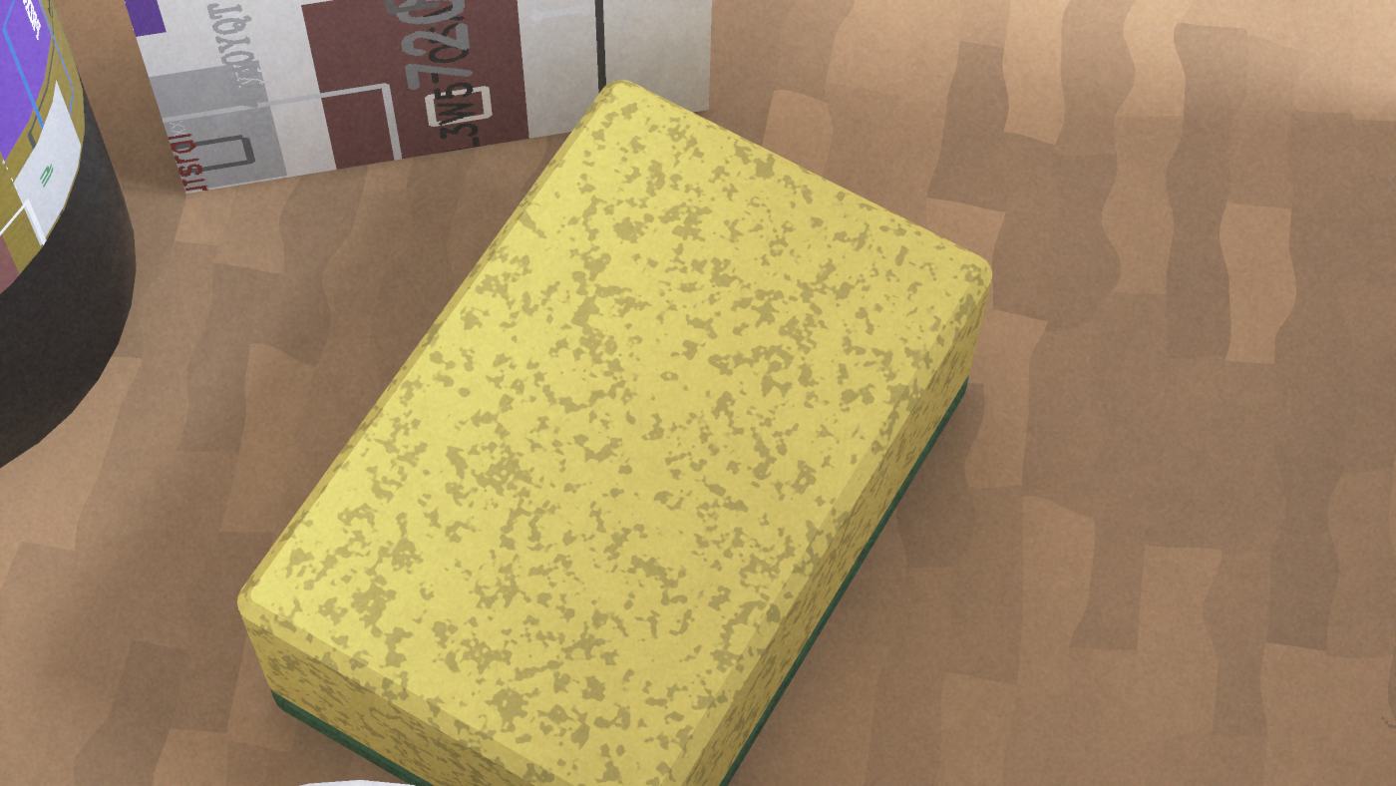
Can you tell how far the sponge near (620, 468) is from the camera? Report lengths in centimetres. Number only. 34.2
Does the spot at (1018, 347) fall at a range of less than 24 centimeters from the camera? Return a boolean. false
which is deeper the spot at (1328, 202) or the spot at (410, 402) spot at (1328, 202)
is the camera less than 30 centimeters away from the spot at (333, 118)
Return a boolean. false
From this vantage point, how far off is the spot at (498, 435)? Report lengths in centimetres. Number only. 34.4
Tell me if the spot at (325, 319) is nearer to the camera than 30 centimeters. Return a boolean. false
